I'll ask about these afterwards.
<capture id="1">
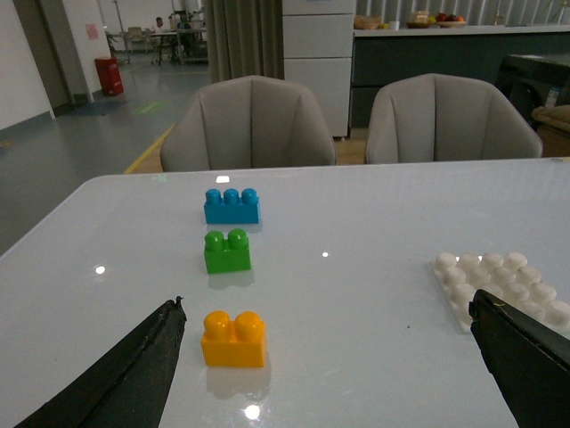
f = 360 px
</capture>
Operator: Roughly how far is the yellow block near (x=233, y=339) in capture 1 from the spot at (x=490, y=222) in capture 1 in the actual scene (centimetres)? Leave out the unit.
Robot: 51.4
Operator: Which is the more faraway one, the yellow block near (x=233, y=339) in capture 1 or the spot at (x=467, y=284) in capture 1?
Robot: spot at (x=467, y=284) in capture 1
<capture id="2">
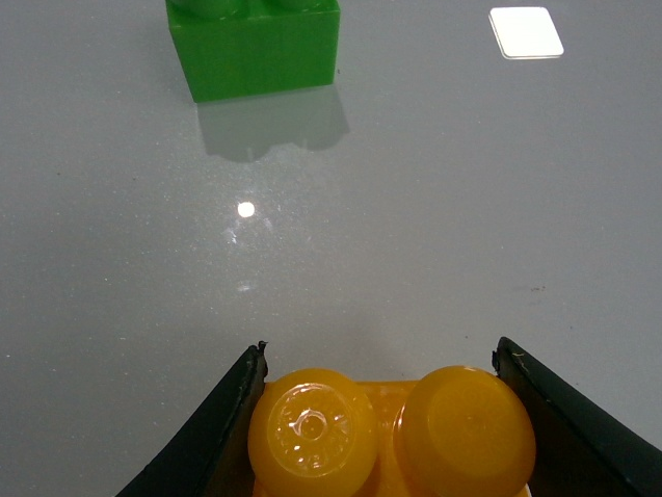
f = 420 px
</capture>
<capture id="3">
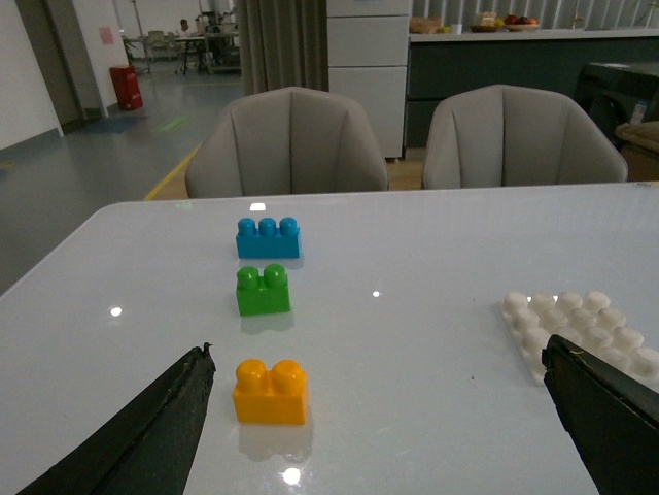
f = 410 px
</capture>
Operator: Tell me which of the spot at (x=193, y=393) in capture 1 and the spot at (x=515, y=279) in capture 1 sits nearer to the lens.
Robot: spot at (x=193, y=393) in capture 1
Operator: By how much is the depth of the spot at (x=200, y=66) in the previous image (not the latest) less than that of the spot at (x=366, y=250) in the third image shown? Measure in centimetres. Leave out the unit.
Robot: 50.6
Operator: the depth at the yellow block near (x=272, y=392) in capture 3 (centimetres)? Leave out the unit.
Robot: 36.7
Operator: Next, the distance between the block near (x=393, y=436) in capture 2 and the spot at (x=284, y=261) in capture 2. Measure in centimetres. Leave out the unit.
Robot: 8.8
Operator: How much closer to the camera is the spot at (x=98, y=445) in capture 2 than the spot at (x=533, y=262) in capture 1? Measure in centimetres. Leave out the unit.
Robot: 39.6
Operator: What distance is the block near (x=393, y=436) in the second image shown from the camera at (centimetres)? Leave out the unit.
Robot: 8.2
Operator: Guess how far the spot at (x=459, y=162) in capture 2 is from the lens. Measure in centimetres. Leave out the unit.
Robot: 18.2
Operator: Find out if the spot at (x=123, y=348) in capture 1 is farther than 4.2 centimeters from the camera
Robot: Yep.
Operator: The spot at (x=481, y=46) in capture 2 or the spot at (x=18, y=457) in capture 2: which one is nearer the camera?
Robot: spot at (x=18, y=457) in capture 2
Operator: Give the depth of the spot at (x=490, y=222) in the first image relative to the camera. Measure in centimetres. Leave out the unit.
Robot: 63.6
